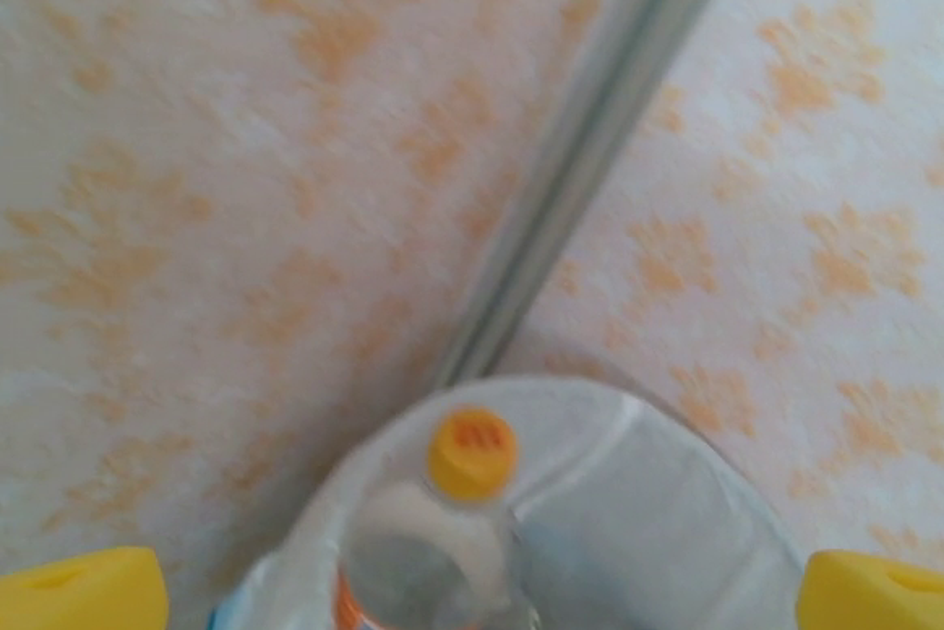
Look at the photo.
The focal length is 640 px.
If the photo were rotated 180 degrees, which side would the bin @ (724,487) end up on, right or left?
A. left B. right
-> A
The bin @ (724,487) gets reached by a sideways scan starting at the image centre if the scan goes which way, left or right?
A. right B. left
-> A
